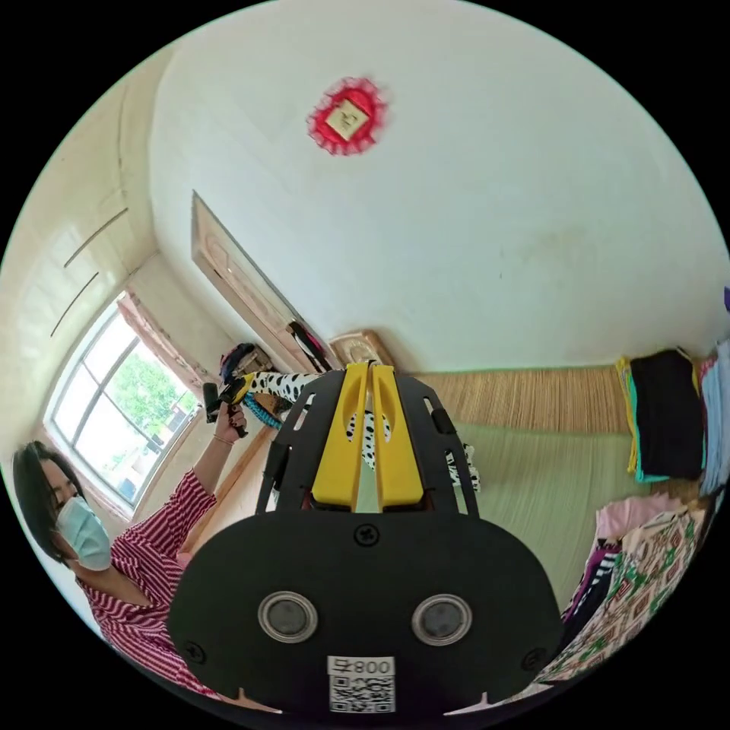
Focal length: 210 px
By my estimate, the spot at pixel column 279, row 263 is 105.9 cm from the camera.
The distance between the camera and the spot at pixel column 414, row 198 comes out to 51.3 cm.
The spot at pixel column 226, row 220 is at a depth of 95.9 cm.
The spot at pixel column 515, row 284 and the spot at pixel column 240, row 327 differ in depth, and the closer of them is the spot at pixel column 515, row 284.
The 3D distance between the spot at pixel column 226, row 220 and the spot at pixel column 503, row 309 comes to 155.7 cm.
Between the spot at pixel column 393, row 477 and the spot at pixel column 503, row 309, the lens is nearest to the spot at pixel column 393, row 477.
